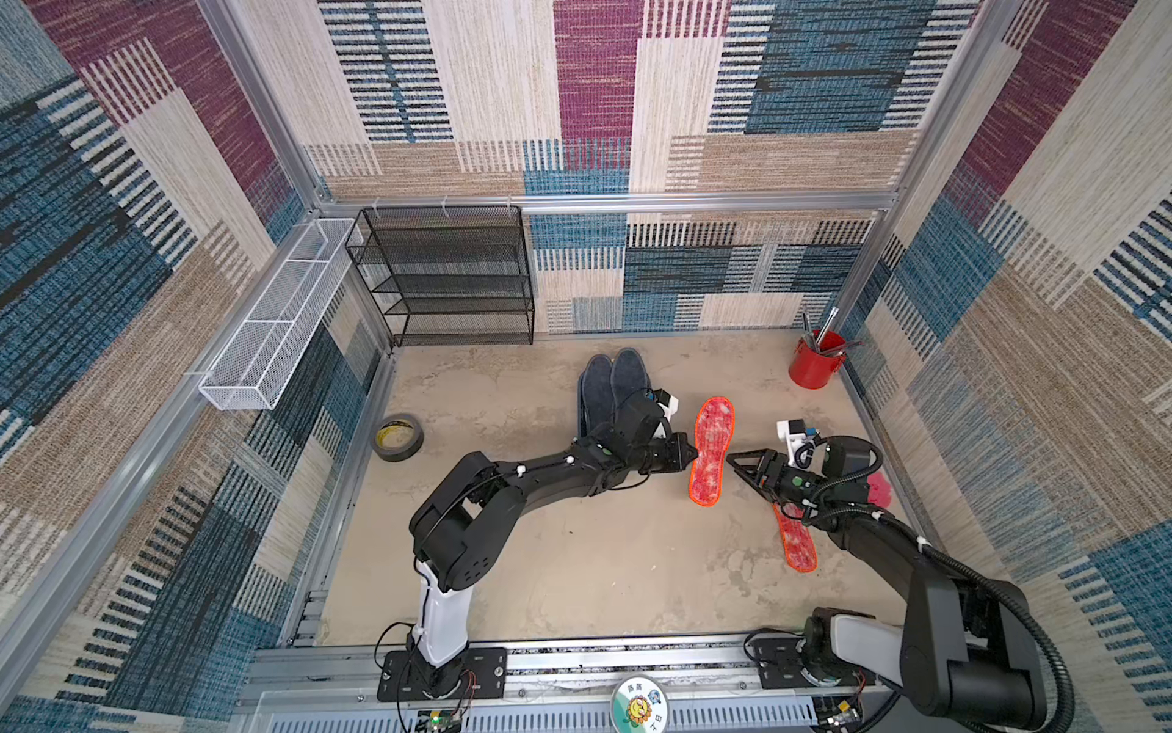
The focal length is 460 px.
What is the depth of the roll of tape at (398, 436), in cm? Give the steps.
Opposite edges: (370, 436), (425, 436)
Physical size ≈ 12.1 cm
Apparent size = 425 - 370 = 55 px
Distance from the camera = focal length × physical size / apparent size = 460 × 12.1 / 55 = 101.2 cm
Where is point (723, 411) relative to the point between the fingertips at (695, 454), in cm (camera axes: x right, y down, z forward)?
7.1, -7.8, 6.1
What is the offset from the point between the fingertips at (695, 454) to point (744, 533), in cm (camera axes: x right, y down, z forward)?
9.9, 15.5, 1.9
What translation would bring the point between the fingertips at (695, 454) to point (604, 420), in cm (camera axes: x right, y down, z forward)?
-17.0, -5.2, 14.5
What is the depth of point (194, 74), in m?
0.672
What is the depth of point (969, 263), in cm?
80.3
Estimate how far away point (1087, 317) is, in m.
0.613
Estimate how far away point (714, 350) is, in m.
1.207
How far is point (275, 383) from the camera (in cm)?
70.5
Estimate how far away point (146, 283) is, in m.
0.593
